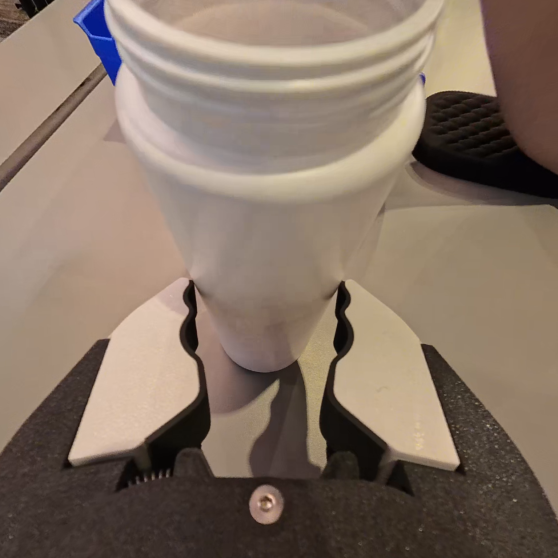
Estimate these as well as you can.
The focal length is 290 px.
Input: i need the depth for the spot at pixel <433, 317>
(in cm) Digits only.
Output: 24.4
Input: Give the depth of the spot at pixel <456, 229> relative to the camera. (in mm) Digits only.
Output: 290
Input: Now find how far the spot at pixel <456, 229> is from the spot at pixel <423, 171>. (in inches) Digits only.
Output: 3.1
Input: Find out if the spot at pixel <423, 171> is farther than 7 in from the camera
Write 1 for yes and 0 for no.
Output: 1
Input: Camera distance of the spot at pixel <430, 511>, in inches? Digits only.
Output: 1.9
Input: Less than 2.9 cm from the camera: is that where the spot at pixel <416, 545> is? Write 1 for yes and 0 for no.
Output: 0
